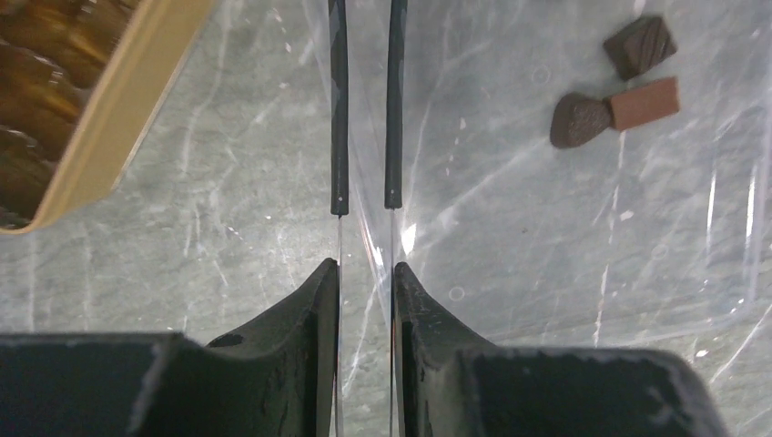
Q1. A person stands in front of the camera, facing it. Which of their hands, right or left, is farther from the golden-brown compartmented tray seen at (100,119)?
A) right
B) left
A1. B)

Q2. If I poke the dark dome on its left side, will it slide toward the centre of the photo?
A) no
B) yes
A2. A)

